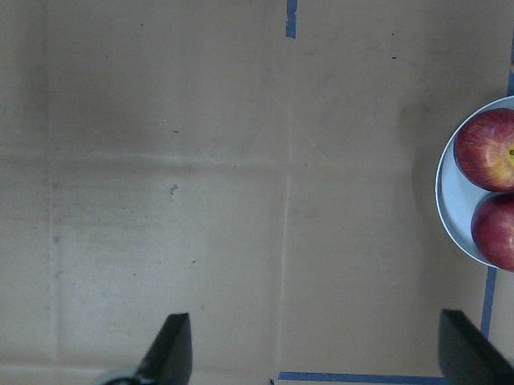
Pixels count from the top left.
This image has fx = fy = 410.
alignment offset from the gripper axis to the plate near (x=459, y=196) ... Right: 7 inches and up: 0 inches
the plate near (x=459, y=196) offset from the fingertips along pointing direction ... 11 inches
